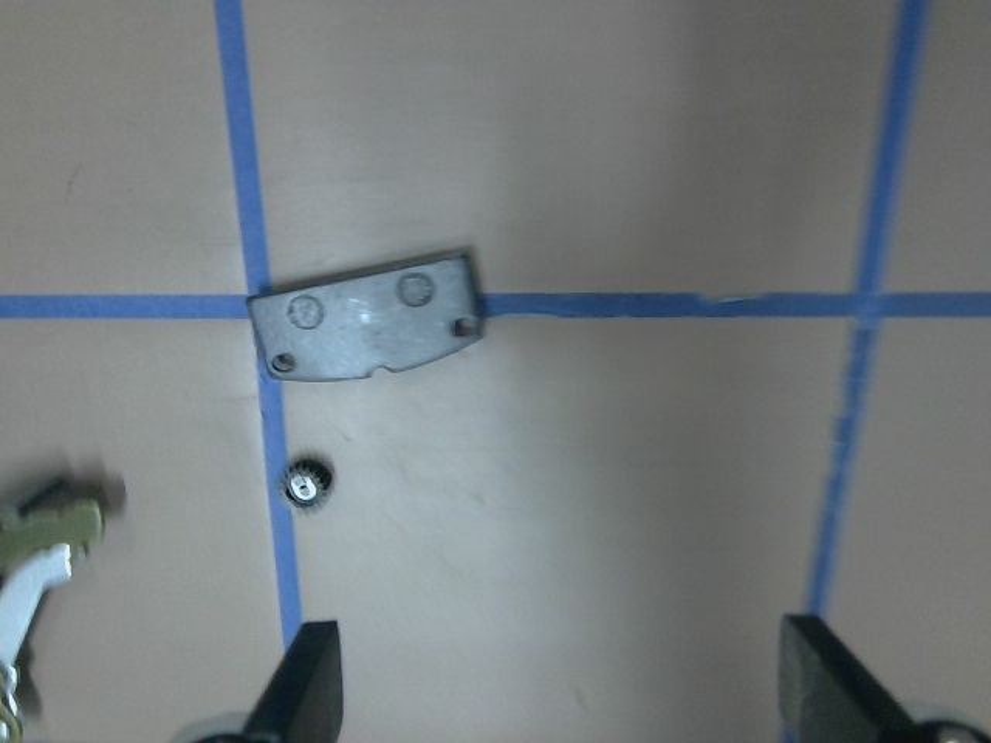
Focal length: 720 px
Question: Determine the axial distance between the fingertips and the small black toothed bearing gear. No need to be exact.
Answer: 0.15 m

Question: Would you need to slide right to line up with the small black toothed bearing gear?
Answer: no

